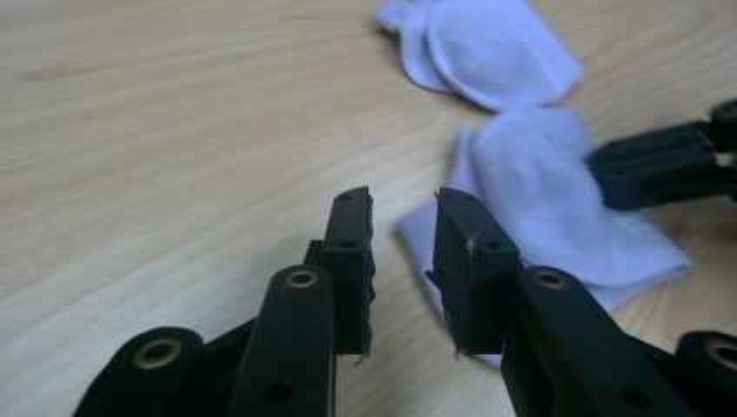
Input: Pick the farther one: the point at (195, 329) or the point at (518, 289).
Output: The point at (195, 329).
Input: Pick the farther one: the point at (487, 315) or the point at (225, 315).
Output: The point at (225, 315).
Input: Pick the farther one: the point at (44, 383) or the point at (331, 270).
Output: The point at (44, 383).
